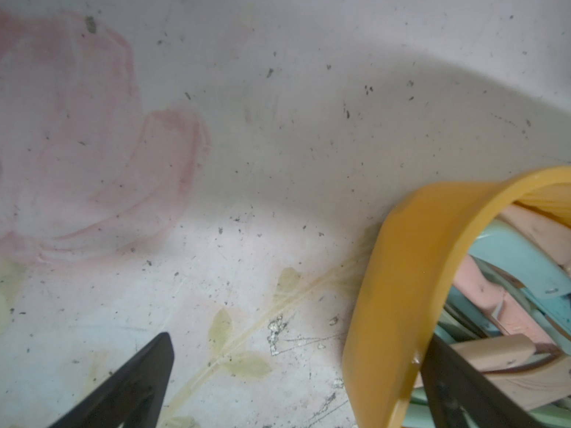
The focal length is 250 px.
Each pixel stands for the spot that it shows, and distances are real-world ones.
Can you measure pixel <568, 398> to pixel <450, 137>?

roughly 18.8 cm

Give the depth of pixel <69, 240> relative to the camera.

roughly 12.4 cm

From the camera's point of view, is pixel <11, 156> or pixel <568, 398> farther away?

pixel <568, 398>

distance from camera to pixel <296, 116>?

roughly 12.8 cm

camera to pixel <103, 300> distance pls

roughly 13.1 cm

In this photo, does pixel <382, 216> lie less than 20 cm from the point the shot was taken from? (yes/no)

yes

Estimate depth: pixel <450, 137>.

roughly 14.3 cm

